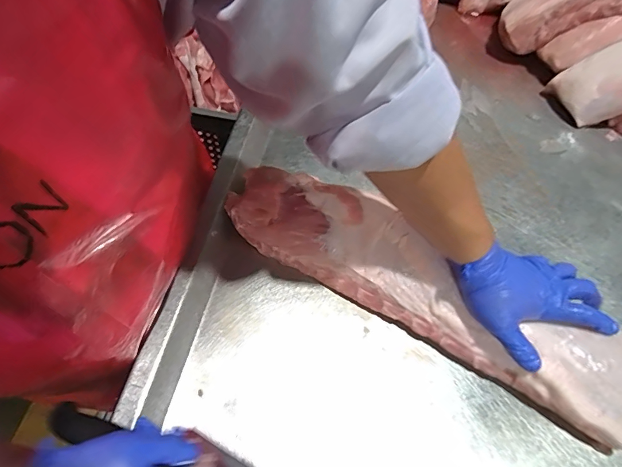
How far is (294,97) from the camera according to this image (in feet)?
0.990

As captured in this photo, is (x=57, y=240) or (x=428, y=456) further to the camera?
(x=428, y=456)

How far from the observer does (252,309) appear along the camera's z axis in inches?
19.92

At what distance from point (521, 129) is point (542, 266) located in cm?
30.4

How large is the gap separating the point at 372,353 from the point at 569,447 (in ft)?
0.707

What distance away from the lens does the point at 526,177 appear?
668 millimetres

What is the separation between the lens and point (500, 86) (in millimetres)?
779

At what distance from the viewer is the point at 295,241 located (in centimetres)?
51.2

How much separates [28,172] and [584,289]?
527 mm

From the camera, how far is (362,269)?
500 mm

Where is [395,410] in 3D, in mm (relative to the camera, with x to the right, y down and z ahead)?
(92, 200, 475)

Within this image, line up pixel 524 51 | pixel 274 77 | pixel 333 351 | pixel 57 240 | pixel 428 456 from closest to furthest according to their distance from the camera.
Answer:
pixel 57 240 < pixel 274 77 < pixel 428 456 < pixel 333 351 < pixel 524 51

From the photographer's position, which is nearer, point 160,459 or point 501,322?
point 160,459

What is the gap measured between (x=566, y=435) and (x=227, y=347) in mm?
374

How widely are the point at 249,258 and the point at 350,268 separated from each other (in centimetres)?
13.0

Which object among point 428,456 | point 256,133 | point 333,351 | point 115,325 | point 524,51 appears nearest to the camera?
point 115,325

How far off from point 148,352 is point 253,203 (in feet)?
0.707

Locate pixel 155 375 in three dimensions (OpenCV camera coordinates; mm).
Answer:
(-171, 155, 433)

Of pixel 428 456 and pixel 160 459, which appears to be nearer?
pixel 160 459

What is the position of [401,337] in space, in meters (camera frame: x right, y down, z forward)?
(0.105, 0.125, 0.510)

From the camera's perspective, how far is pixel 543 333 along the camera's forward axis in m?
0.471

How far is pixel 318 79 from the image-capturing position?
287mm

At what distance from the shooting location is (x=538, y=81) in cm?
78.1
